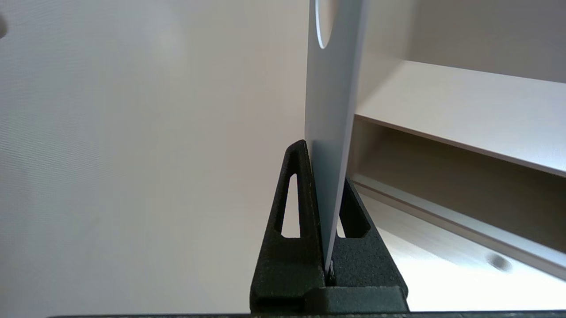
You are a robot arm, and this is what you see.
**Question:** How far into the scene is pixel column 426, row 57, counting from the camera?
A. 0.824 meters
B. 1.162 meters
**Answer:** B.

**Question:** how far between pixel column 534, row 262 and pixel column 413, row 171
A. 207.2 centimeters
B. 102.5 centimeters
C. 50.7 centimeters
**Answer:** C.

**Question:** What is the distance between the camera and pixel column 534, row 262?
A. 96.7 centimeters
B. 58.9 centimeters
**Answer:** A.

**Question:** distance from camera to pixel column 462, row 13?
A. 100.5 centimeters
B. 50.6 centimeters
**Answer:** A.

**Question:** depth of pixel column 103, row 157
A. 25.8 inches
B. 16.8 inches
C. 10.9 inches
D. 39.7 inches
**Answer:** C.

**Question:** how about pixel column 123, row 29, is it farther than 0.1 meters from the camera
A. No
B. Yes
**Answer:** B.

